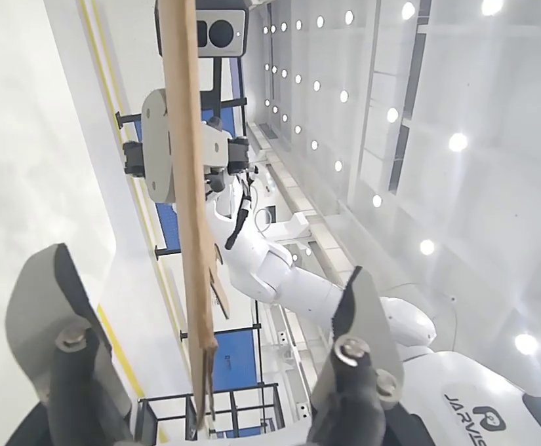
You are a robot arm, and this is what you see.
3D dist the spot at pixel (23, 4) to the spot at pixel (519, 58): 13.0 feet
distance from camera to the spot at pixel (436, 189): 14.0 feet
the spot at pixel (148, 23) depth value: 8.3 feet
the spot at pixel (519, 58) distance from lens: 10.4 feet
